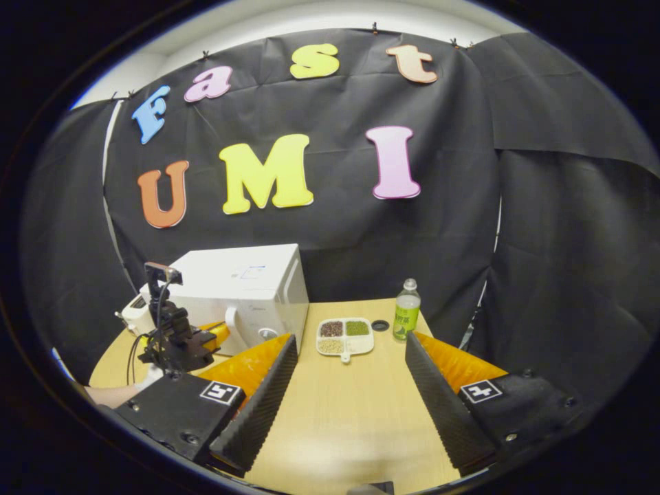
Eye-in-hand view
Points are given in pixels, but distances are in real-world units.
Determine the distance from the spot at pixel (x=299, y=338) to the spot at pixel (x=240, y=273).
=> 25.3 cm
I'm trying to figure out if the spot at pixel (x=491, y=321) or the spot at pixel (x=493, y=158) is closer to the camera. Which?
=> the spot at pixel (x=493, y=158)
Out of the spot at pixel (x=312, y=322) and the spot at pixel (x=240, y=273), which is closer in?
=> the spot at pixel (x=240, y=273)
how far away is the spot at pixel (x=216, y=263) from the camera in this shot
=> 59.5 cm
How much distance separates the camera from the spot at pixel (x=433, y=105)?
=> 57.6 cm
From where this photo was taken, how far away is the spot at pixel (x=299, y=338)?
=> 55.2 cm
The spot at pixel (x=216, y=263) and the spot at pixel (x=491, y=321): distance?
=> 113.1 cm
